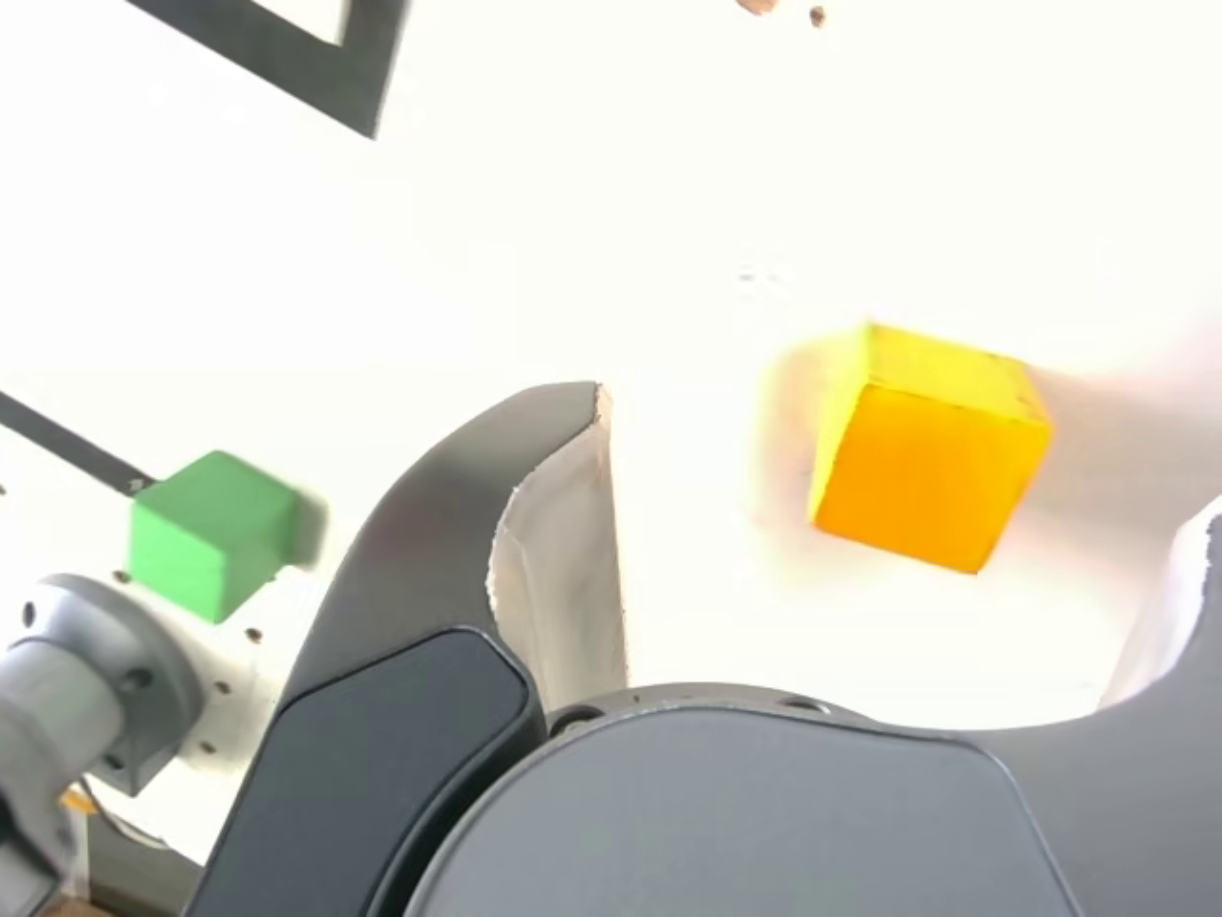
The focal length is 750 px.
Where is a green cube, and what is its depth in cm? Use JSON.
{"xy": [214, 530], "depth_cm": 25.2}
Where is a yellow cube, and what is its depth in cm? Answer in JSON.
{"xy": [936, 428], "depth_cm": 15.4}
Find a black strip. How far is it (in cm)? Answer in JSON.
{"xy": [107, 469], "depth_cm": 30.6}
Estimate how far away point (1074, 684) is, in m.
0.221
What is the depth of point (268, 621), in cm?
32.3
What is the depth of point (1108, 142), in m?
0.157
